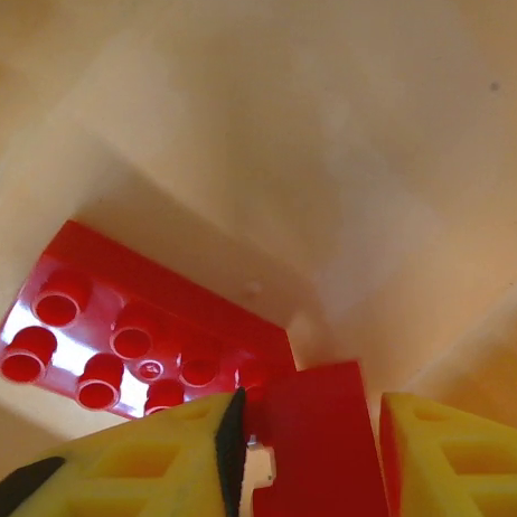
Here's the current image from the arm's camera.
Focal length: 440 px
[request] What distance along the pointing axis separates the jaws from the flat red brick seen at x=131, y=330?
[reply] 0.5 in
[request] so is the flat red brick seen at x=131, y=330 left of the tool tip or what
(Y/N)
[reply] Y
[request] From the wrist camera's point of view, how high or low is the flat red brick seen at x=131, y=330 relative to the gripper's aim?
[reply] up 0.5 in
